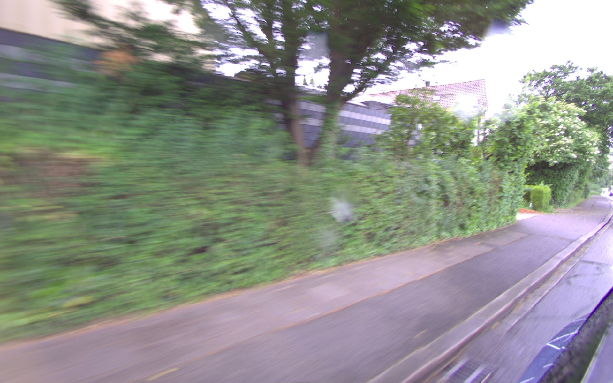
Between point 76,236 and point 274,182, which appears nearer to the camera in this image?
point 76,236

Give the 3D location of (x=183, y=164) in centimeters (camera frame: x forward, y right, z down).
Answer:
(363, -136, -26)

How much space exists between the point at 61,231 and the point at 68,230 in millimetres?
54

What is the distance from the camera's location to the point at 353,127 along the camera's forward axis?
1028 cm

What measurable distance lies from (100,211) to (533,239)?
9477 mm

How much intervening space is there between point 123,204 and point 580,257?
8.70 metres

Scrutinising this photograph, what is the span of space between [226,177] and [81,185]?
4.69 feet

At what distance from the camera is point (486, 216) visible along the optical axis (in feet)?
30.6

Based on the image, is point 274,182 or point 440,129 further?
point 440,129

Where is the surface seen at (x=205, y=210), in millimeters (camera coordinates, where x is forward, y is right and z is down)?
(3682, -1125, 254)

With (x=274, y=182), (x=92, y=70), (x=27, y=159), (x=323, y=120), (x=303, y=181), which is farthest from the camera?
(x=323, y=120)

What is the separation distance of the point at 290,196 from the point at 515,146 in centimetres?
878

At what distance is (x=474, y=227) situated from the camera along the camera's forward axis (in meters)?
8.82

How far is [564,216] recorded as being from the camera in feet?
47.4

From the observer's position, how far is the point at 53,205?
9.18 feet

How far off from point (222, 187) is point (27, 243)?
1853 millimetres

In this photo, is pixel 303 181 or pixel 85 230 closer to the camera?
pixel 85 230

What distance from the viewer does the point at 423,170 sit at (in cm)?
669

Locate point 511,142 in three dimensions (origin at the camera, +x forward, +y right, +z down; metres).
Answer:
(9.49, 6.25, -1.30)

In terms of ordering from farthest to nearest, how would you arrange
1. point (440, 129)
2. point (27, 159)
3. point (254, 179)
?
point (440, 129), point (254, 179), point (27, 159)

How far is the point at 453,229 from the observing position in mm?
8137

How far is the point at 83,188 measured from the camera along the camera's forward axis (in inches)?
115

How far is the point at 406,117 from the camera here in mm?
8902
